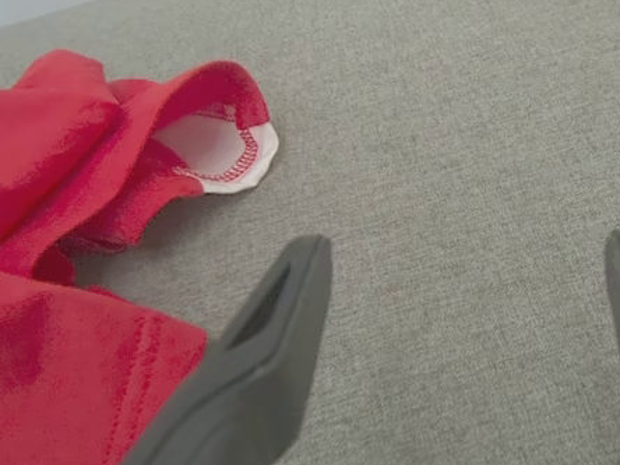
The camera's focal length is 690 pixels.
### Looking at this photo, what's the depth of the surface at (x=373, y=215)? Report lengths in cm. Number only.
22.4

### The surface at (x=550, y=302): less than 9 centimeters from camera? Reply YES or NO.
NO.

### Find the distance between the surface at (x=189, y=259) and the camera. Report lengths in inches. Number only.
9.3

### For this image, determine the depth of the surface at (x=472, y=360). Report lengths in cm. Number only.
17.8

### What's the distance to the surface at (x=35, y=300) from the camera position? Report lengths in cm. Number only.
20.7

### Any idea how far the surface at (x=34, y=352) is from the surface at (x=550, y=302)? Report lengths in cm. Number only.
14.2

